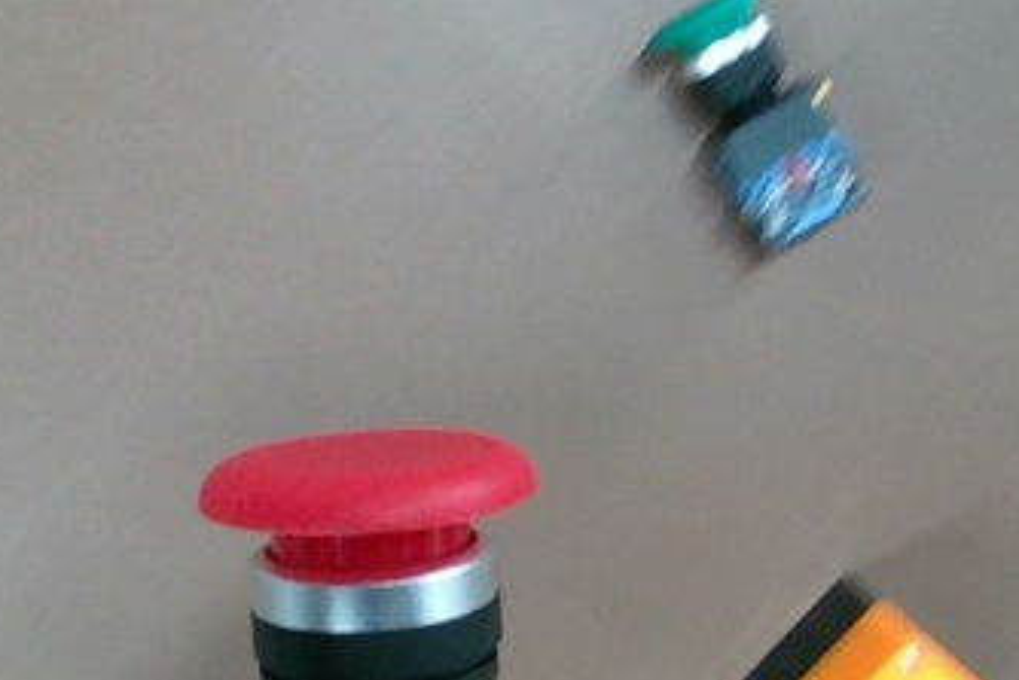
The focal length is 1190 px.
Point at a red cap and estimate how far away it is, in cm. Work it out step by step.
Position in the image: (355, 504)
Edge pixels: (199, 506), (514, 506)
Size in the image = 514 − 199 = 315 px
Physical size ≈ 3.6 cm
Distance = focal length × physical size ÷ size in the image = 1190 × 3.6 ÷ 315 = 13.6 cm
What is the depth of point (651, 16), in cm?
38.0
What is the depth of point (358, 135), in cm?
38.5
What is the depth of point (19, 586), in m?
0.411
